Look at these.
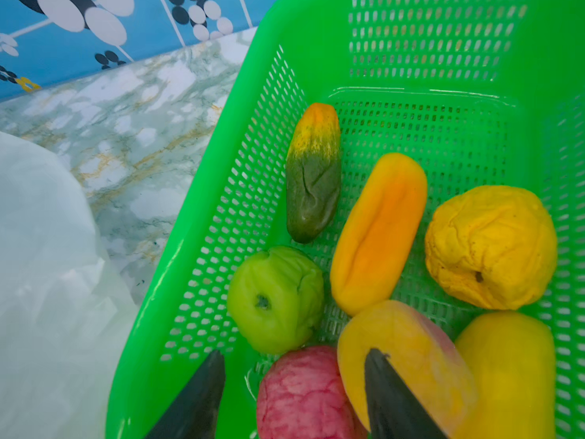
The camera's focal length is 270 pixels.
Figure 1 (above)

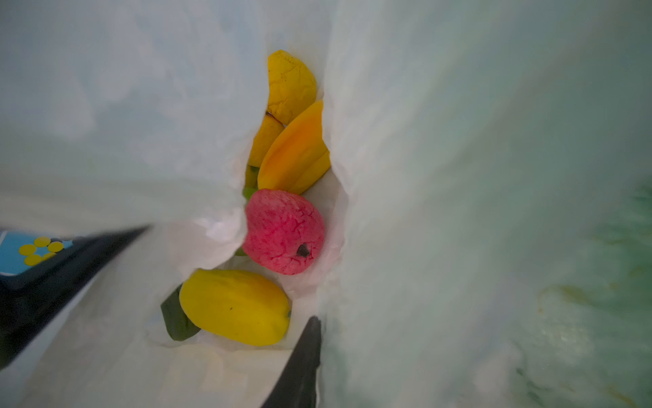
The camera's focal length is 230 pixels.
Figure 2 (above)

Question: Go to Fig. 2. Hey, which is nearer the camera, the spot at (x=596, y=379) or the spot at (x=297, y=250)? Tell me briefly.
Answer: The spot at (x=596, y=379) is the nearer one.

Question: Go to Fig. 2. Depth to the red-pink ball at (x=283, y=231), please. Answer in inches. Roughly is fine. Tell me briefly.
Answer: Approximately 7 inches.

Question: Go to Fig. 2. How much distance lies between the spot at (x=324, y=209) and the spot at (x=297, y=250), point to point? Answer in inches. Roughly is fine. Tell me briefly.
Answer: Around 2 inches.

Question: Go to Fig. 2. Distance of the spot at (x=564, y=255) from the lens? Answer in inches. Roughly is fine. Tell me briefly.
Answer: Close to 5 inches.

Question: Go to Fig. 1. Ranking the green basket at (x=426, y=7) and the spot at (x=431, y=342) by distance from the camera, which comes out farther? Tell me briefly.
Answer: The green basket at (x=426, y=7) lies farther out.

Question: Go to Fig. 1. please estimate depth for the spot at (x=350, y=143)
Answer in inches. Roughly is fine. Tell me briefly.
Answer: It's roughly 11 inches from the lens.

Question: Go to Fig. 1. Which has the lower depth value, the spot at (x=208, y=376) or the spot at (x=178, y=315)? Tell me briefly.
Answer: The spot at (x=208, y=376) is the nearer one.

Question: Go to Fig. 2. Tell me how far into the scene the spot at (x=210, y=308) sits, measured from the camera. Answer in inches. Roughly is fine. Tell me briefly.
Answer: It's roughly 8 inches from the lens.

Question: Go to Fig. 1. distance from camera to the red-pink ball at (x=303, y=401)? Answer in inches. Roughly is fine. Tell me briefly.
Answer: 6 inches, roughly.

